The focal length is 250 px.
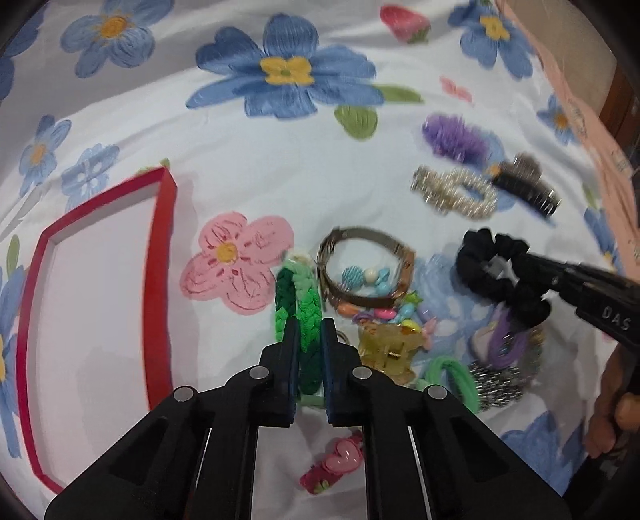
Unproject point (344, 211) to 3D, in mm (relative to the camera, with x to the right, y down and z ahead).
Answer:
(26, -38, 176)

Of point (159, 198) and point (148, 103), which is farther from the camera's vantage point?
point (148, 103)

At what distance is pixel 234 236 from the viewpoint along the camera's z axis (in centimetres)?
16.8

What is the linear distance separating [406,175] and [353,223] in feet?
0.253

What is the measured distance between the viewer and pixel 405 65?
0.310 m

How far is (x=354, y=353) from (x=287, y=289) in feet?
0.202

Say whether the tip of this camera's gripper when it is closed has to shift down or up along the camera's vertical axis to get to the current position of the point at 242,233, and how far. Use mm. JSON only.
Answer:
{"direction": "up", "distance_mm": 56}

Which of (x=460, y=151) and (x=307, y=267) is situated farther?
(x=460, y=151)

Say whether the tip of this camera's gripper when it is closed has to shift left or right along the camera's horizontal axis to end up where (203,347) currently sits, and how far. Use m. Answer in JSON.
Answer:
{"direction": "left", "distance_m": 0.064}

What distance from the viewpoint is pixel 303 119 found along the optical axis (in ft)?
0.742

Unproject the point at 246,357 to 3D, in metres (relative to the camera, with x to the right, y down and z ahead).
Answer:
(-0.036, 0.055, 0.133)

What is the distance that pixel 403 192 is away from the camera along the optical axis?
18.6cm

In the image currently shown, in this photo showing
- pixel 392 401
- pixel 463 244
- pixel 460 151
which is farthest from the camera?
pixel 460 151

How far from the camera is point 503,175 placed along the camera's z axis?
0.187 meters

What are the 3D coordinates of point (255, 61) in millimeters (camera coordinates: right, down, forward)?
(-79, -297, 268)

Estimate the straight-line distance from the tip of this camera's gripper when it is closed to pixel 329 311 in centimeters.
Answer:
2.0

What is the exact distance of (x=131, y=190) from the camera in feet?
0.600

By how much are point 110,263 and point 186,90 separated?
0.826 ft

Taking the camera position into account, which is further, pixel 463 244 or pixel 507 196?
pixel 507 196

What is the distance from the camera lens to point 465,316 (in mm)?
138

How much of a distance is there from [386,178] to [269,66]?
258mm

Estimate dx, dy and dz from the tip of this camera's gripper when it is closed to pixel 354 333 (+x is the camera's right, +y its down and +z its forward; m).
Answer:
(0.027, 0.006, 0.008)

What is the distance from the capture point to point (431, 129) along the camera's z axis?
8.59 inches

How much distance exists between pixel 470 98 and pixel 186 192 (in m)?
0.501

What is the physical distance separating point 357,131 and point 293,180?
0.096 metres

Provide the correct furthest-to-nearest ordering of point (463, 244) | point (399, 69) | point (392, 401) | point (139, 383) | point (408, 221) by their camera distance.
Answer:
point (399, 69) > point (408, 221) > point (463, 244) > point (139, 383) > point (392, 401)

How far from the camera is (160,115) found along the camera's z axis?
0.231 metres
